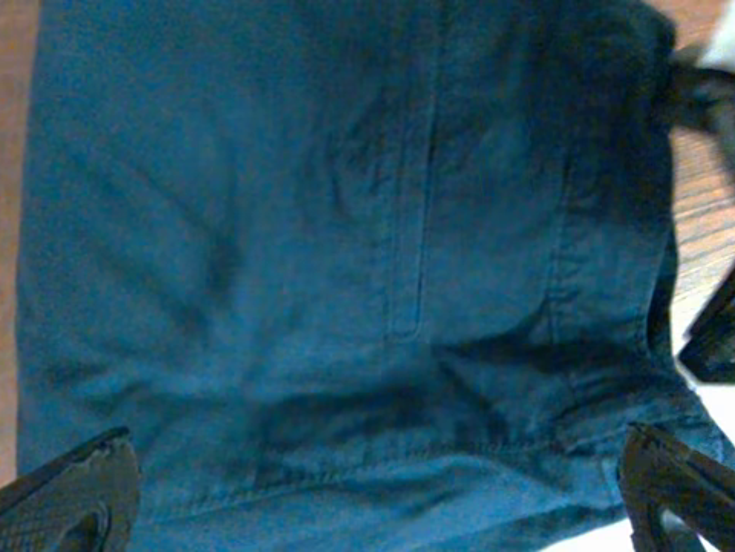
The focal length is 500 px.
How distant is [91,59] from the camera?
19.7cm

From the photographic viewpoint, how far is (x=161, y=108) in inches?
7.90

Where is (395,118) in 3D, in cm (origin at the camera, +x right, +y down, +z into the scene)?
(1.3, -6.9, 21.8)

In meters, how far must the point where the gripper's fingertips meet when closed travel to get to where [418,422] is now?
0.12

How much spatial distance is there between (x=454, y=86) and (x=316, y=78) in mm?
62

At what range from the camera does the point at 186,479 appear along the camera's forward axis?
0.622ft

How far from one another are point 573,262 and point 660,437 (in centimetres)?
15.1

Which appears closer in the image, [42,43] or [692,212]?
[42,43]

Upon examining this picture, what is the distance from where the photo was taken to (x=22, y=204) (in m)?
0.19

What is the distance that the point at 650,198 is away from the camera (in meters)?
0.23

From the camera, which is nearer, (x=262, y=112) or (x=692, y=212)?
(x=262, y=112)

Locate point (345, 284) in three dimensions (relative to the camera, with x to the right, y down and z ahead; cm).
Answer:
(-0.9, 0.4, 21.0)

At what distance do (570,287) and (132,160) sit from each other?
0.19m

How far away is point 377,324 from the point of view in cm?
21.1

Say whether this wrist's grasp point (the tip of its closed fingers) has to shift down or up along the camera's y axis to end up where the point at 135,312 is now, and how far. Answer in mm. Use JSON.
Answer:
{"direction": "up", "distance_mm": 20}

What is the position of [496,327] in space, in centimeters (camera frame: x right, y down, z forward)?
(5.7, 2.3, 21.9)

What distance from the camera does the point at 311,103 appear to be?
21.4cm

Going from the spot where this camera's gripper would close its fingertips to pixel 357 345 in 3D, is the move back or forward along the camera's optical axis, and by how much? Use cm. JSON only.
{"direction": "forward", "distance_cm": 11.4}

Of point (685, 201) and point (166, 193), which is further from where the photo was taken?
point (685, 201)

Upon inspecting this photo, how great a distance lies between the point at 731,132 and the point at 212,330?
0.647 feet

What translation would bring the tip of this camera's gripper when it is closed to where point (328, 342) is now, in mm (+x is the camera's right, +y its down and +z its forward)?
(-18, -6, 113)

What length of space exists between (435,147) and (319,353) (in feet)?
0.34

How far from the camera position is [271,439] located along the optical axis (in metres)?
0.20

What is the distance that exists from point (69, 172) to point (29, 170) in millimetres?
14

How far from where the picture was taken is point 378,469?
0.20 m
